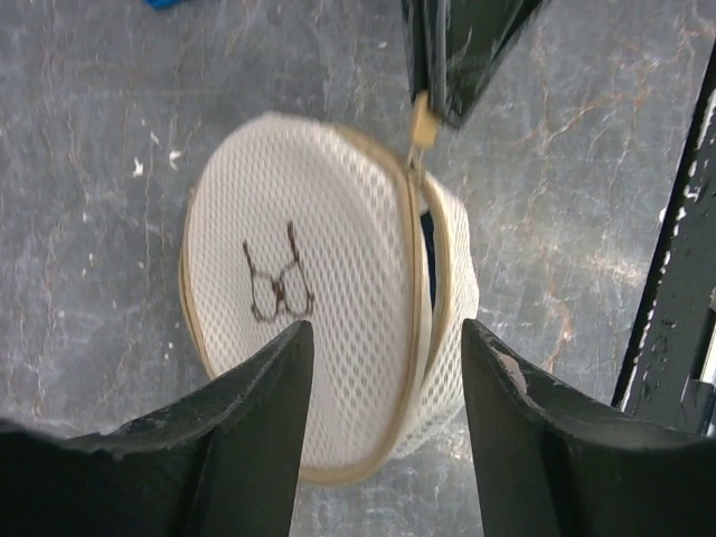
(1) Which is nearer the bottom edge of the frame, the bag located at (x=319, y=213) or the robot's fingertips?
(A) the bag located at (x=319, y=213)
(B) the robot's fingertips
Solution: B
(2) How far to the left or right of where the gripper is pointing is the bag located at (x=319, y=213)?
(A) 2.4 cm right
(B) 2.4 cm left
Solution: B
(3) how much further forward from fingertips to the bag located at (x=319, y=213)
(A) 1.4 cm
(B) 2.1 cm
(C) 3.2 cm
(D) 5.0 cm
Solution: D
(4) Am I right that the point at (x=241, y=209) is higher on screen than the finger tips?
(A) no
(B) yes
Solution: B
